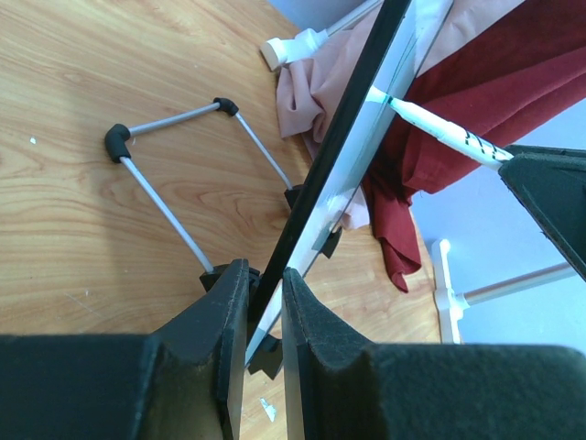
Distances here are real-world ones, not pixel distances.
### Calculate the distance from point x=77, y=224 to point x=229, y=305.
They're about 12.7 cm apart.

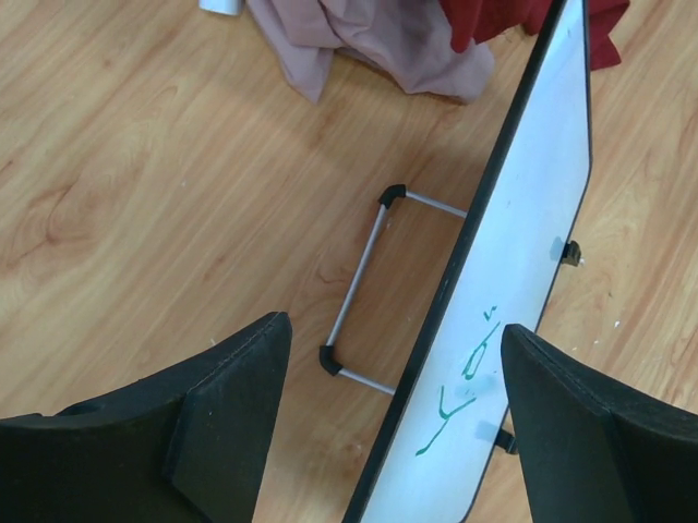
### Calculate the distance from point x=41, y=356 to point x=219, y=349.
They're about 31.1 cm apart.

